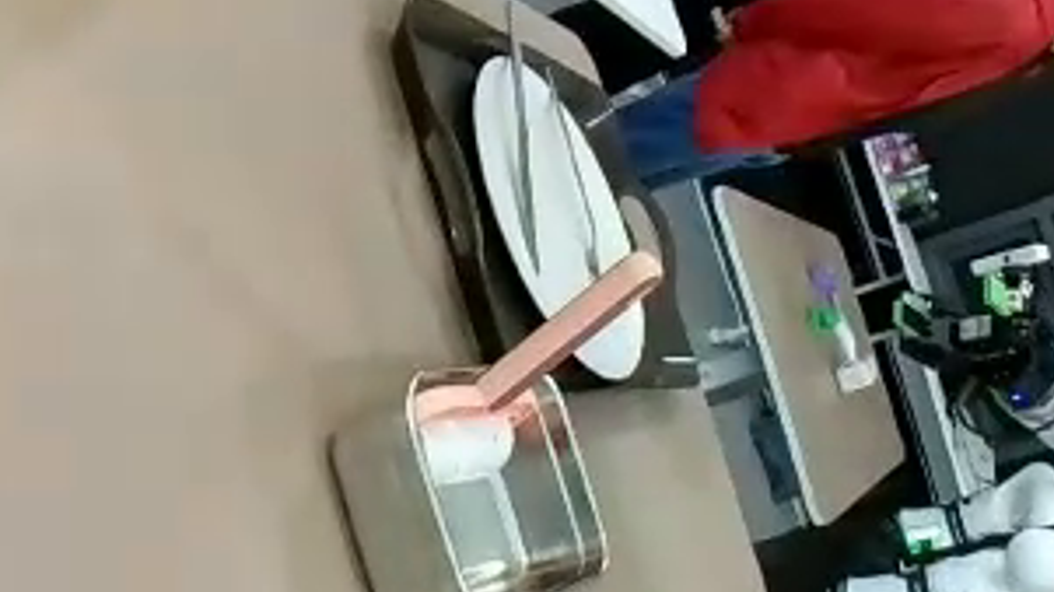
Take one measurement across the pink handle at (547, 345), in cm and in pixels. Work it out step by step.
Physical span ≈ 11.1 cm
Edge pixels: (485, 397), (656, 258)
Span in the image = √((656 − 485)² + (397 − 258)²) = 220 px
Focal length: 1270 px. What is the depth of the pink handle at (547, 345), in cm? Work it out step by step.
Distance = focal length × physical span / span in the image = 1270 × 11.1 / 220 = 64.1 cm
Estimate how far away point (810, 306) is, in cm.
245.4
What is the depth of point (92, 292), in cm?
46.8
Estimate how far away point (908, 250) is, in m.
4.41
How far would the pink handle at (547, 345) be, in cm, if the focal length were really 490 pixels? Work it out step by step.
Distance = focal length × physical span / span in the image = 490 × 11.1 / 220 = 24.7 cm
